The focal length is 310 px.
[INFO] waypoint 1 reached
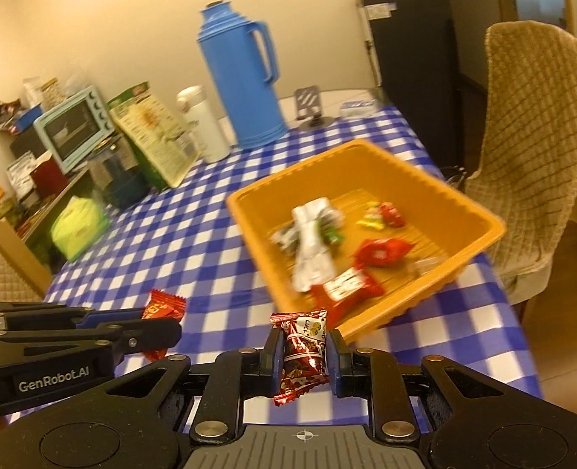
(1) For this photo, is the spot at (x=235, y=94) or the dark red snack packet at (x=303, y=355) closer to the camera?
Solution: the dark red snack packet at (x=303, y=355)
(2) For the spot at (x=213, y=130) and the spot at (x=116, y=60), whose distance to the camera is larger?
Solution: the spot at (x=116, y=60)
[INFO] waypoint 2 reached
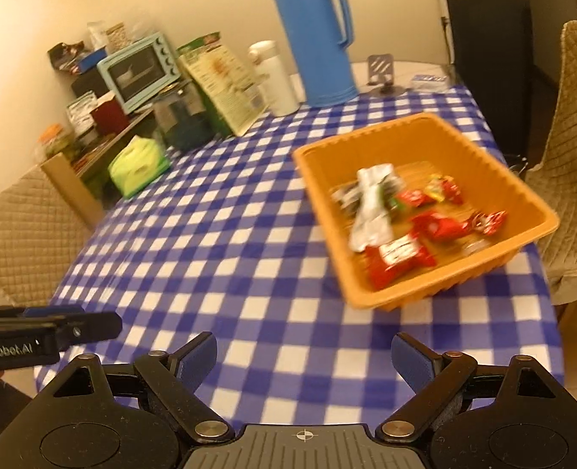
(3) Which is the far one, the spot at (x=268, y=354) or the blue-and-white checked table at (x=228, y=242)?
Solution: the blue-and-white checked table at (x=228, y=242)
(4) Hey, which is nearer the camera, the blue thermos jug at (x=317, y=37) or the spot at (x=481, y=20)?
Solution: the blue thermos jug at (x=317, y=37)
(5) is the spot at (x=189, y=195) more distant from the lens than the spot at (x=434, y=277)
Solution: yes
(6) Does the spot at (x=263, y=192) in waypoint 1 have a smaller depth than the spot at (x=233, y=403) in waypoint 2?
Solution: no
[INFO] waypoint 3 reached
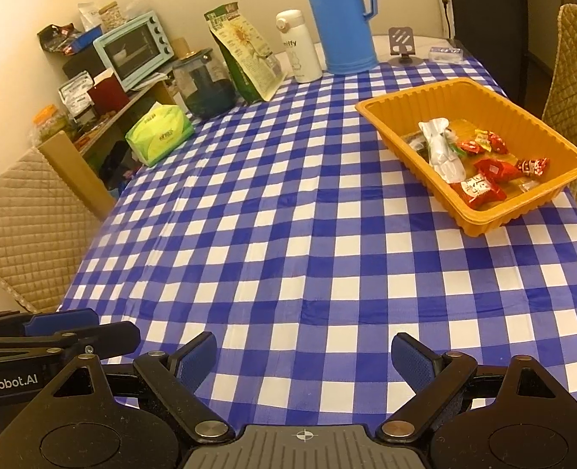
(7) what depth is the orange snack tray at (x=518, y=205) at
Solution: 23.9 centimetres
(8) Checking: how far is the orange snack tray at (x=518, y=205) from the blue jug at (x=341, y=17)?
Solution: 59.5 centimetres
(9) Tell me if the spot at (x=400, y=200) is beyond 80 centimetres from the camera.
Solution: no
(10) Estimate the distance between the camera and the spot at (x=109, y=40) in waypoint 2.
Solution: 114.5 centimetres
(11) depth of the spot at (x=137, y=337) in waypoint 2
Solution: 36.5 centimetres
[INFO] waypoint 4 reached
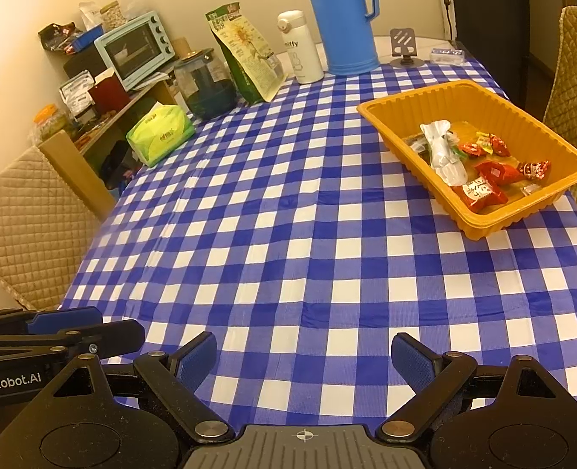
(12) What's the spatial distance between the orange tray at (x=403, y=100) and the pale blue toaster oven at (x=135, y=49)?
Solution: 135.1 centimetres
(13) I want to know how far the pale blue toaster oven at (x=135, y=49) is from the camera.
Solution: 118.7 centimetres
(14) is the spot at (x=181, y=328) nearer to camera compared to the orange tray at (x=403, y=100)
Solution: yes
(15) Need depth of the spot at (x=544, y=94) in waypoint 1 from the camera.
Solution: 51.3 centimetres
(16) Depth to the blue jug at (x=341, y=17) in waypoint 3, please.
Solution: 59.7 centimetres
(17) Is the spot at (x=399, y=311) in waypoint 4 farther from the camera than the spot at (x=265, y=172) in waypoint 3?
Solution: no
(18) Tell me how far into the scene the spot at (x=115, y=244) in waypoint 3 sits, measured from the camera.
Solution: 50.7 centimetres
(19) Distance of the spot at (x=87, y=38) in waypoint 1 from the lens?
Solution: 112.5 centimetres
